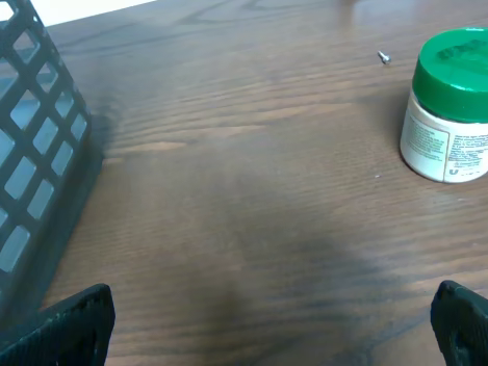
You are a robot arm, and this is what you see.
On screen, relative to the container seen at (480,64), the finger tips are lower.
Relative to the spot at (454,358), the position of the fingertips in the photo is higher.
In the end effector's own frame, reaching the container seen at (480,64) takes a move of 12.2 cm to the right, 4.7 cm up and 13.1 cm forward.
